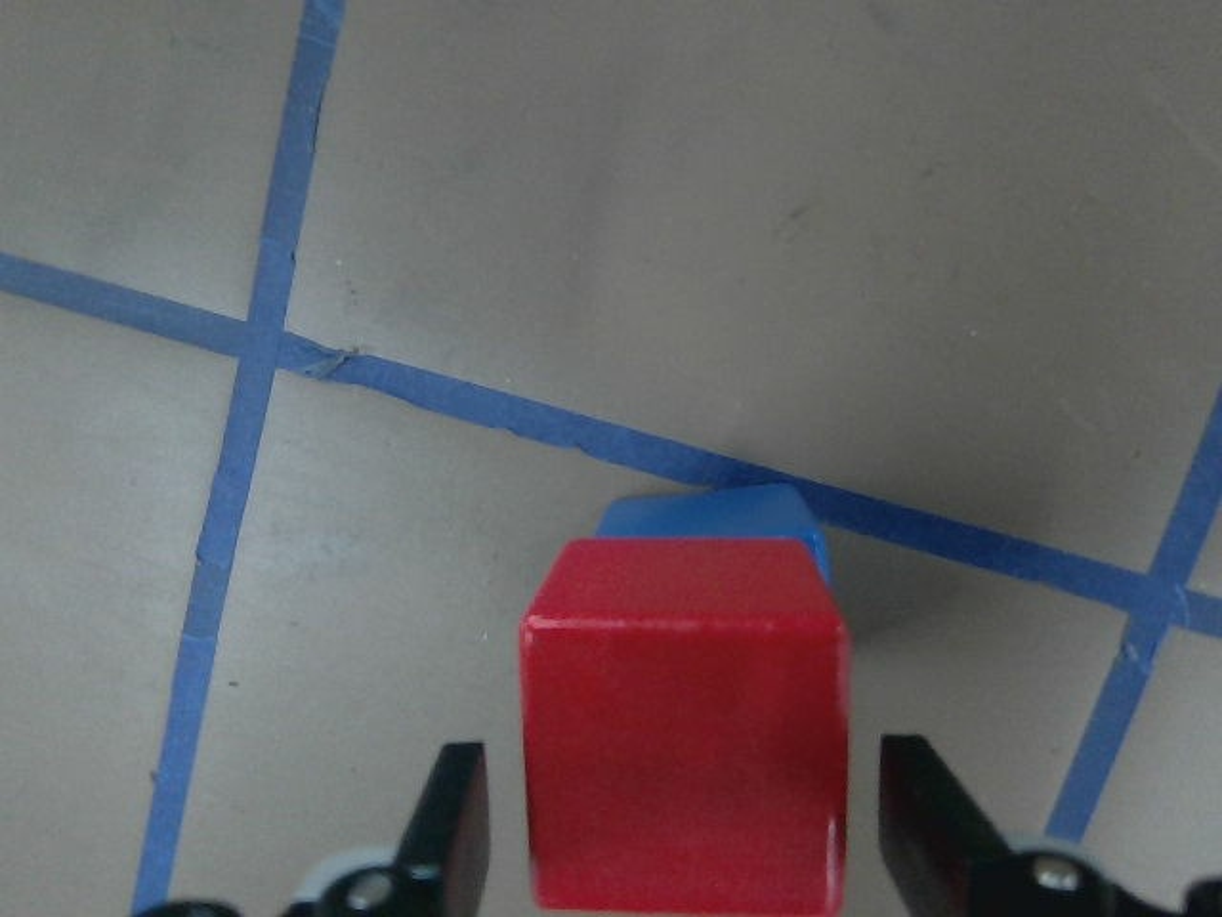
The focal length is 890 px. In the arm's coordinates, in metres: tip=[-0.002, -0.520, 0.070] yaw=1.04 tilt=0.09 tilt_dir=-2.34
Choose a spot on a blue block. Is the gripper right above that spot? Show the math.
Blue block: pixel (718, 520)
Where the gripper would land: (680, 778)
Offset right in the image ≈ 0.008 m
Offset up in the image ≈ 0.040 m
Image right, in the arm's axes = (cos(yaw), sin(yaw)) = (cos(1.04), sin(1.04)) = (0.506, 0.862)
Image up, in the arm's axes = (-sin(yaw), cos(yaw)) = (-0.862, 0.506)
Move = offset right × image right + offset up × image up = 0.008 × (0.506, 0.862) + 0.040 × (-0.862, 0.506) = (-0.030, 0.027) m
Goal = tip + move = (-0.002, -0.520) + (-0.030, 0.027) = (-0.032, -0.493) m
Length of the move = √((-0.030)² + 0.027²) = 0.040 m
Lined up (within 0.02 m)? 0.040 ≥ 0.02, so no
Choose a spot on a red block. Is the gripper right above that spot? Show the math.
Red block: pixel (686, 715)
Where the gripper would land: (680, 778)
Offset right in the image ≈ 0.002 m
Offset up in the image ≈ 0.021 m
Image right, in the arm's axes = (cos(yaw), sin(yaw)) = (cos(1.04), sin(1.04)) = (0.506, 0.862)
Image up, in the arm's axes = (-sin(yaw), cos(yaw)) = (-0.862, 0.506)
Move = offset right × image right + offset up × image up = 0.002 × (0.506, 0.862) + 0.021 × (-0.862, 0.506) = (-0.017, 0.012) m
Goal = tip + move = (-0.002, -0.520) + (-0.017, 0.012) = (-0.019, -0.508) m
Length of the move = √((-0.017)² + 0.012²) = 0.021 m
Lined up (within 0.02 m)? 0.021 ≥ 0.02, so no
